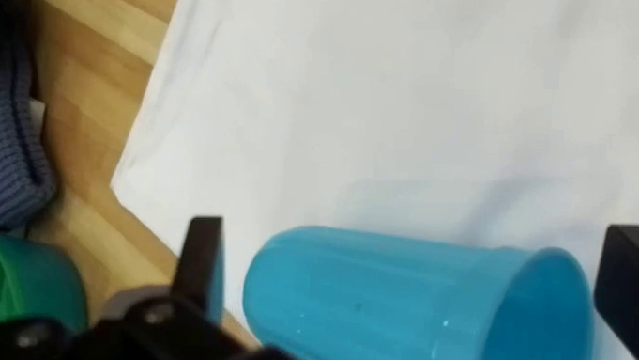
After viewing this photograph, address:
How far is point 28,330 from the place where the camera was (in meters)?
0.102

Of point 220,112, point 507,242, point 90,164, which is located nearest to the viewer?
point 507,242

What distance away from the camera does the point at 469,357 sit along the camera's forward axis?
205 millimetres

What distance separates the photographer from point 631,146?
24.2 centimetres

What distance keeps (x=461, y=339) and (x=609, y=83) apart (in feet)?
0.354

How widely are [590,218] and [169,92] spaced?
0.246 m

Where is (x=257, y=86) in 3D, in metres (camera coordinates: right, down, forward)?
(-0.032, -0.049, 0.357)

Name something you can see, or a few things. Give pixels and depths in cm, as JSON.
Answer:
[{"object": "blue cup", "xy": [382, 308], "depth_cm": 23.3}]

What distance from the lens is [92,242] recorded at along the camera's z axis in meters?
0.460

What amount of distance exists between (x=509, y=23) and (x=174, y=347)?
21.0 centimetres

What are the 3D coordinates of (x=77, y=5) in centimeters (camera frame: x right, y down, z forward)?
(-16.6, -12.0, 46.5)

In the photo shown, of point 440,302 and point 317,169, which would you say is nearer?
point 440,302

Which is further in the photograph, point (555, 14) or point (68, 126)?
point (68, 126)

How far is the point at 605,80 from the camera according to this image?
0.247 metres

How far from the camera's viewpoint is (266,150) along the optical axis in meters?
0.354

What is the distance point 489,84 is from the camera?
275 millimetres

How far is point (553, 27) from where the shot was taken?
0.259 metres

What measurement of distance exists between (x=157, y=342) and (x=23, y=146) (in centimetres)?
39.2
